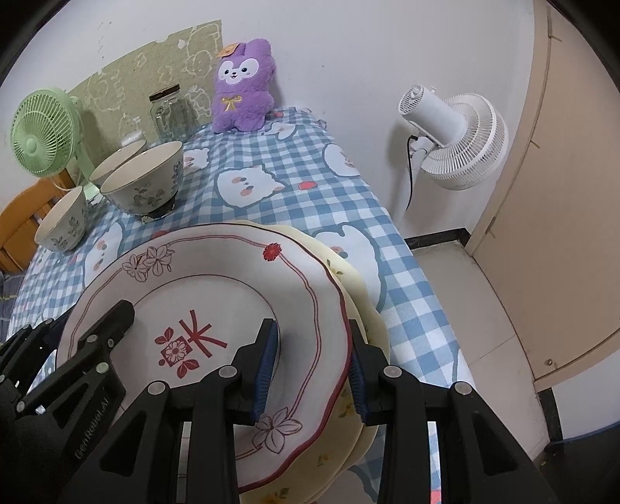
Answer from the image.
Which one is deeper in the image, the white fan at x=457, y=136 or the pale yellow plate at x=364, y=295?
The white fan
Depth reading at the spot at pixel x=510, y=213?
75.4 centimeters
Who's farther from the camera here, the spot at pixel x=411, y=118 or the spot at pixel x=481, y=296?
The spot at pixel x=481, y=296
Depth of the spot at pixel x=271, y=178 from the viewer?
29.7 centimeters
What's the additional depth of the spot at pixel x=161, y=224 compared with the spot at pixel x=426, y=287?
7.3 centimeters
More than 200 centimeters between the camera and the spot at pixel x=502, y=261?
No
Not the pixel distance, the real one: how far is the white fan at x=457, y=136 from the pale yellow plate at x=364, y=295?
52.9 centimeters
